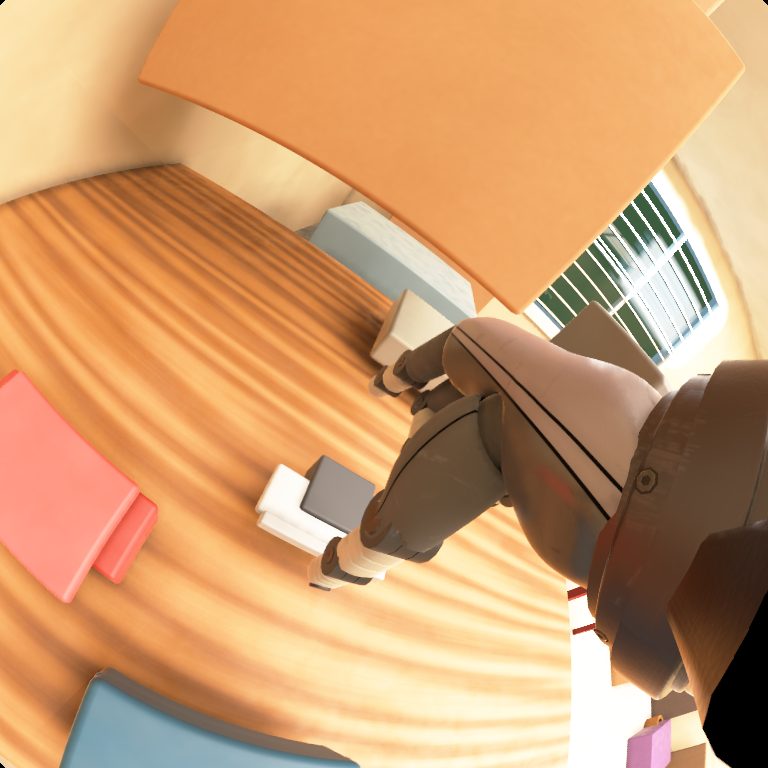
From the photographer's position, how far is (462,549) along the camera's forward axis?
34.6 cm

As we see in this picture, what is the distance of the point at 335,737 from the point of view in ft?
0.452

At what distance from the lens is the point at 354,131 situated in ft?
0.671

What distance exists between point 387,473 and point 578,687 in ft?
7.051

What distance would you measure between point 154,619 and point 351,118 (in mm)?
395

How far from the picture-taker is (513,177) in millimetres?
205

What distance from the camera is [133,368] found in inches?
9.48

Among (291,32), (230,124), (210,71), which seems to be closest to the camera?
(291,32)

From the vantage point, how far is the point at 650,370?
1.083 feet

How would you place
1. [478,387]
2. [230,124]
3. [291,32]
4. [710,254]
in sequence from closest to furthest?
[478,387] → [291,32] → [230,124] → [710,254]

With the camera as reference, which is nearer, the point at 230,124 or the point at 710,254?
the point at 230,124

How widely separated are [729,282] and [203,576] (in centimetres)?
400.9

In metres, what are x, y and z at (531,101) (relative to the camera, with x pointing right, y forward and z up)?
(0.113, 0.164, 0.216)

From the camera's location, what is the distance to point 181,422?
246 mm

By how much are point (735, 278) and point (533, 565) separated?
3.694 meters

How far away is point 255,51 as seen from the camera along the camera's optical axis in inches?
6.32

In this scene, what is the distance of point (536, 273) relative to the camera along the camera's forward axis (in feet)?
0.808

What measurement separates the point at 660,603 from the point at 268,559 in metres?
0.259

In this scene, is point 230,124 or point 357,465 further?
point 230,124

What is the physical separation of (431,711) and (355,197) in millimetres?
2707

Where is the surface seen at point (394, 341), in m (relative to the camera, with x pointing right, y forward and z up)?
(0.013, 0.407, 0.054)

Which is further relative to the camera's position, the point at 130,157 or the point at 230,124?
the point at 230,124

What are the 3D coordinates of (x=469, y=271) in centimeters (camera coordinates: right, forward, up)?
(7.3, 26.0, 9.6)
